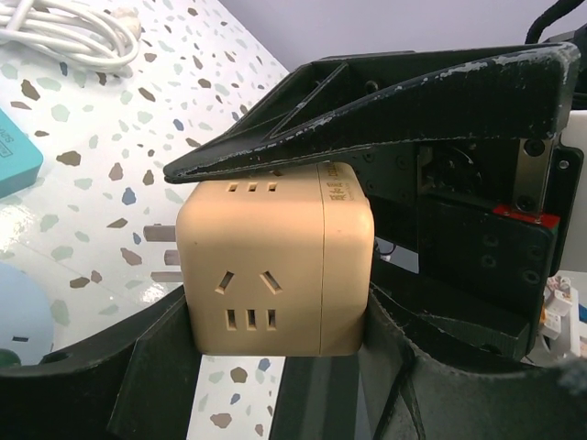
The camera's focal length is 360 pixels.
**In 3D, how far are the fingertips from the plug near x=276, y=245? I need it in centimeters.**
Around 5.2 cm to the plug near x=276, y=245.

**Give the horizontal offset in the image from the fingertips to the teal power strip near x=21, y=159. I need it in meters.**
That's 0.190 m to the left.

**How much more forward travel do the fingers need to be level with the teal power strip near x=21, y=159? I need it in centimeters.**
12.3 cm along the approach axis.

